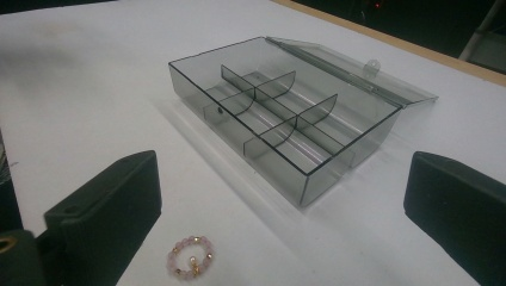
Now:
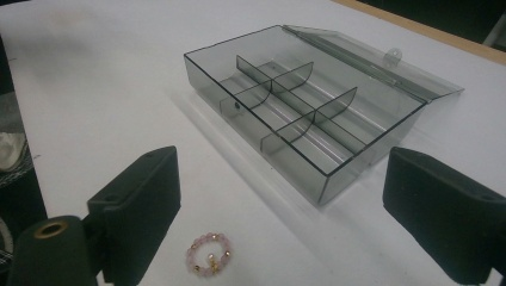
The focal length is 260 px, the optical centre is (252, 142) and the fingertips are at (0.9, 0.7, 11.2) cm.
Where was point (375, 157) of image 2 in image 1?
[355, 160]
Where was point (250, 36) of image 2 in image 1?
[233, 46]
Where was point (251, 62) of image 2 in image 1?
[236, 72]
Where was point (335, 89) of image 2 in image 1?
[317, 97]
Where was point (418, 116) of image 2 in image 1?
[394, 120]
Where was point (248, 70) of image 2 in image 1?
[233, 80]
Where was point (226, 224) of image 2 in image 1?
[208, 227]
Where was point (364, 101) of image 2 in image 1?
[345, 108]
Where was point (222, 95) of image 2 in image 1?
[206, 102]
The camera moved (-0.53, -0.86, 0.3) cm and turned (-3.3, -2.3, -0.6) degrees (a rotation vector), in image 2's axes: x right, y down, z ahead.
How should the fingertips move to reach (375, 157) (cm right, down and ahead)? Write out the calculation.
Same point in image 1: (355, 160)
Lens distortion: small
Without the rotation = (355, 160) rotated by (3.3, 2.3, 0.6) degrees = (367, 146)
Shift in y = 146 - 157 = -11 px
Pixels from centre = 146 - 142 = 4 px
Depth = (focal length × move down - pixels from centre × move ahead) / shift = (260 × (-0.86) - 4 × 0.3) / (-11) = (-223.6 - 1.2) / (-11) = -224.8 / (-11) = 20.4 cm
Right of the camera = (x - centre x) × depth / focal length = (375 - 252) × 20.4 / 260 = 9.7 cm
Down from the camera = (y - centre y) × depth / focal length = (157 - 142) × 20.4 / 260 = 1.2 cm
Offset = (right, down, depth) - fingertips = (9.7, 1.2, 20.4) - (0.9, 0.7, 11.2) = (8.8, 0.5, 9.2) cm
If I closed now, would that point be between the fingertips? no
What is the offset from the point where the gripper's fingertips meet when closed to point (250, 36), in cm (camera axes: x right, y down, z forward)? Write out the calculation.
Same point in image 1: (233, 46)
Lens distortion: small
Without the rotation = (233, 46) rotated by (3.3, 2.3, 0.6) degrees = (244, 29)
Shift in y = 29 - 36 = -7 px, too small to triangulate
Depth by eye ≈ 28.1 cm
Right of the camera ≈ -0.3 cm
Down from the camera ≈ -11.6 cm
Offset = (right, down, depth) - fingertips = (-0.3, -11.6, 28.1) - (0.9, 0.7, 11.2) = (-1.2, -12.3, 16.9) cm
If I closed now, would that point be between the fingertips? no
